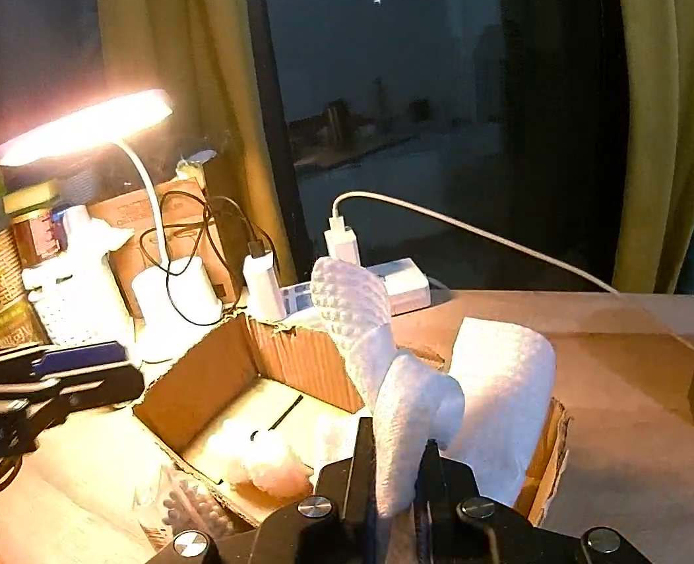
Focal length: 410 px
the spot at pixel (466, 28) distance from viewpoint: 64.2 cm
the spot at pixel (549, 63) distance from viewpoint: 65.4 cm
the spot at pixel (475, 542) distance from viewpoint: 6.6 cm
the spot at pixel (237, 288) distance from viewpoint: 50.7 cm
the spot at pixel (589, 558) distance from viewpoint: 5.1 cm
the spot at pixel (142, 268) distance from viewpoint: 47.1 cm
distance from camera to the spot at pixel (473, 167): 76.6 cm
